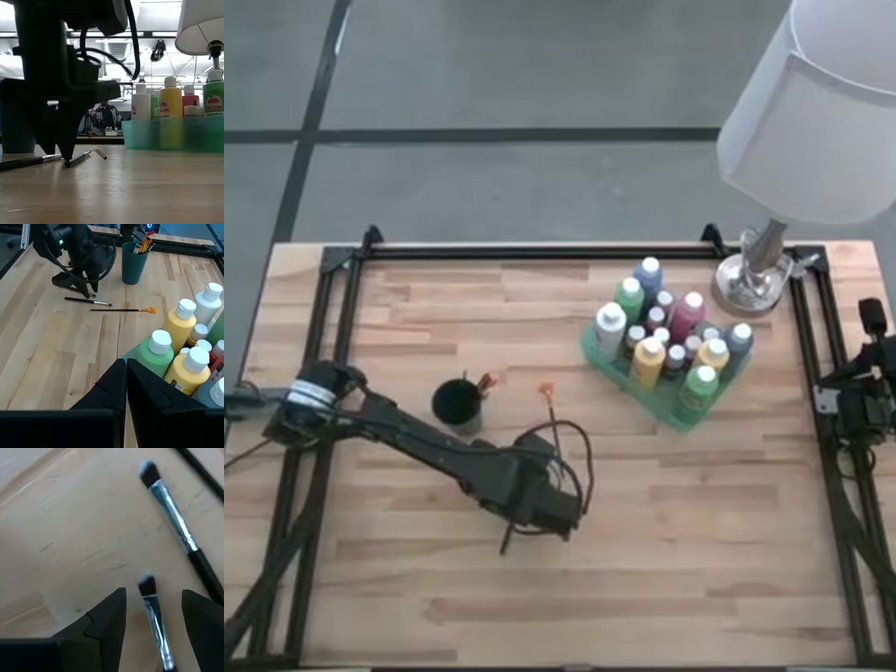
1. Quick one: gripper-relative move to the thin black brush at [157, 619], all three components?
Right by 0.1 cm, down by 1.1 cm and back by 0.5 cm.
